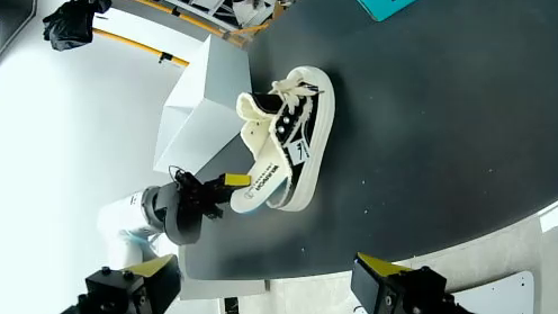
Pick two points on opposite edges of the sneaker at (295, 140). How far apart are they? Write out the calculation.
Real size ≈ 13.5 cm
Edge pixels: (242, 137), (327, 142)
Size in the image = √((327 − 242)² + (142 − 137)²) = 85 px
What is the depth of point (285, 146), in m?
0.33
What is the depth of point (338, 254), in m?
0.32
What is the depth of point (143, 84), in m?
1.61
